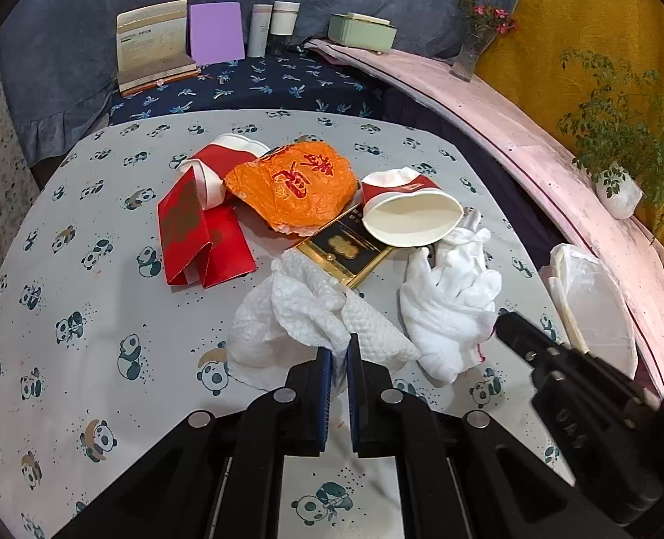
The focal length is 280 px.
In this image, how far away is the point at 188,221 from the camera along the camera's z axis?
7.13 inches

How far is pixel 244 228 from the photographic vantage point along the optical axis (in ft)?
0.777

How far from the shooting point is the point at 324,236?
0.231 m

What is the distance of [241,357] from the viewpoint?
140 mm

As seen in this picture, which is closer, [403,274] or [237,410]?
[237,410]

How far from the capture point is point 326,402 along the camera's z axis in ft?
0.260

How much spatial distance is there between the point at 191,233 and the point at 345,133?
27.9cm

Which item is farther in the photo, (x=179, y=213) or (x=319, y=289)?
(x=179, y=213)

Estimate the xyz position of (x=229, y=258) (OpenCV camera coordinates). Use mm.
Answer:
(-83, -9, 213)

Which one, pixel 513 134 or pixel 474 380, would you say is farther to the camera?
pixel 513 134

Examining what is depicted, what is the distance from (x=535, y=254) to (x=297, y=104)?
66.7 cm

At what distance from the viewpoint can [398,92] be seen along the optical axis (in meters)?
0.666

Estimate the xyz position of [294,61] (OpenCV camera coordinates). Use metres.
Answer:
(-0.122, -0.648, 0.690)

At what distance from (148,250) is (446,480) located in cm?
25.2

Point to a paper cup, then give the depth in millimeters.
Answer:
(410,213), 220 millimeters

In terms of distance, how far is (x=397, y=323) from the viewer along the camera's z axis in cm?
21.2

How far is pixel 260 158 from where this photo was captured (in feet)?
0.789

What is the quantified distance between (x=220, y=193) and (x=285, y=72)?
0.598m
